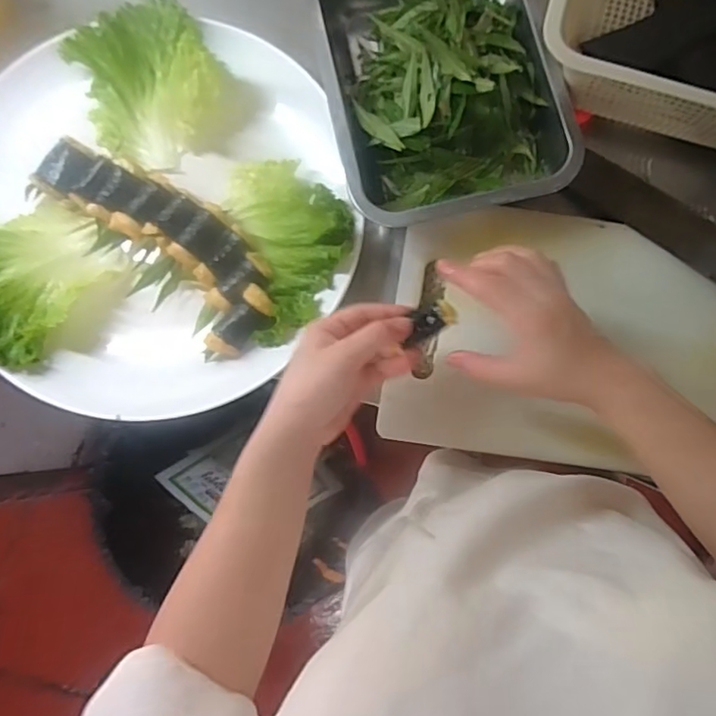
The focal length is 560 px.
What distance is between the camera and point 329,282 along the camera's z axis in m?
0.486

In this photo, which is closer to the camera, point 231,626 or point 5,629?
point 231,626

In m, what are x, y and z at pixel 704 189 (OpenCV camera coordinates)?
(0.324, -0.157, 0.480)

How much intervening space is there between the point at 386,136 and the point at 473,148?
8.1cm

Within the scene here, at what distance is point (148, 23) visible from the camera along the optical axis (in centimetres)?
52.1

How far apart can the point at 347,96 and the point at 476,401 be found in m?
0.278

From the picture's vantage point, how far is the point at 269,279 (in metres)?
0.492

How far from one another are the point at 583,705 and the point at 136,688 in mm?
234

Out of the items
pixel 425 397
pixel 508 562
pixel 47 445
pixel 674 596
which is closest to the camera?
pixel 674 596

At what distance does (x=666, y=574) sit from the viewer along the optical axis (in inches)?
9.72

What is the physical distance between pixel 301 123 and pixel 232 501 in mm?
333

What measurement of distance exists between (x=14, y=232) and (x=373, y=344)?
1.090ft

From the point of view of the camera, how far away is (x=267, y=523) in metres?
0.372

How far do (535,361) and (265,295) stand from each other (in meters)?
0.231

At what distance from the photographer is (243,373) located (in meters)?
0.493

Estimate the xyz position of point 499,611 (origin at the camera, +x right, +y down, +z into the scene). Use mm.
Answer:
(65, 114, 241)

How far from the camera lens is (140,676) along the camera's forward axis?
0.316 meters

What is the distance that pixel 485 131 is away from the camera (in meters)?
0.484

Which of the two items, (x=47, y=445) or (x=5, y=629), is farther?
(x=5, y=629)

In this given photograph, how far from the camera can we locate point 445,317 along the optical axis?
0.399m

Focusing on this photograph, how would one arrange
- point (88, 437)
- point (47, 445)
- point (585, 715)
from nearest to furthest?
point (585, 715)
point (47, 445)
point (88, 437)

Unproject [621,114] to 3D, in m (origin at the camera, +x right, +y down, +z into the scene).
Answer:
(0.230, -0.209, 0.459)
